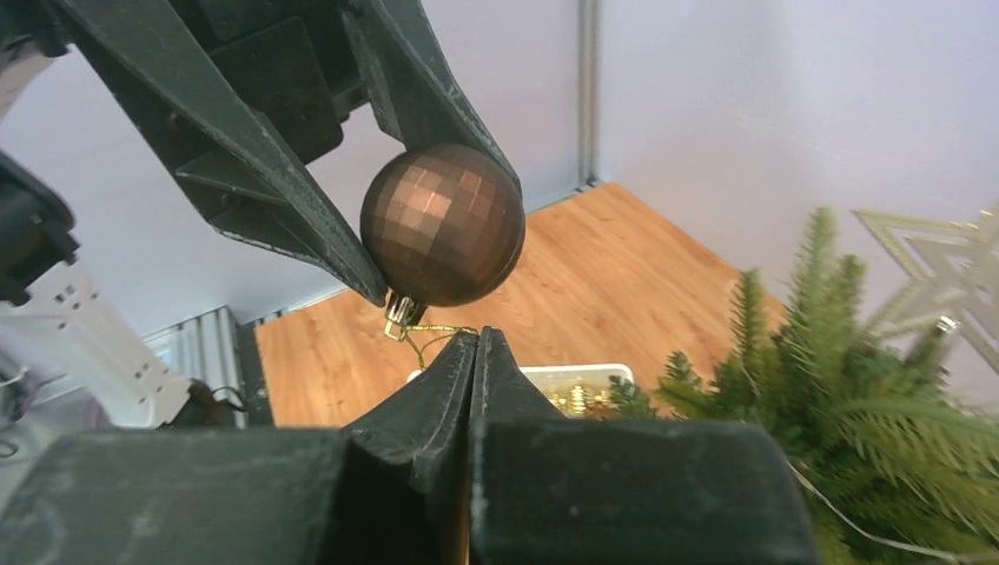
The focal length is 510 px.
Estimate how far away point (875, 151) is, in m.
0.53
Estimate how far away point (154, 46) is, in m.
0.12
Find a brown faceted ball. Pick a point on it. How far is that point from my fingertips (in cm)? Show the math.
Where the fingertips would meet: at (474, 340), depth ≈ 14.9 cm
Brown faceted ball: at (442, 208), depth ≈ 12.8 cm
Ahead = object depth - fingertip depth = 12.8 - 14.9 = -2.1 cm
Right of the fingertips ≈ -0.7 cm
Down from the fingertips ≈ -3.6 cm
Total distance = √(ahead² + right² + down²) = √((-2.1)² + (-0.7)² + (-3.6)²) = 4.2 cm
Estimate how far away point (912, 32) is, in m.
0.46
